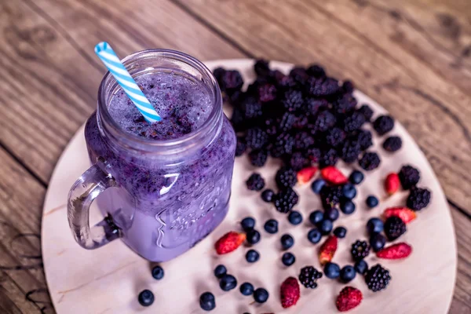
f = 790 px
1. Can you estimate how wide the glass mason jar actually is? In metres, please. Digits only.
0.089
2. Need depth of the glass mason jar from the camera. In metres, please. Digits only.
0.453
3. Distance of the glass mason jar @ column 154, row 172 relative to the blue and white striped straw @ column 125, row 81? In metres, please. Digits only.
0.056
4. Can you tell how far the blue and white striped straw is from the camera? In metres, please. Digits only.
0.435
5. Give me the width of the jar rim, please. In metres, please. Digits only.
0.070
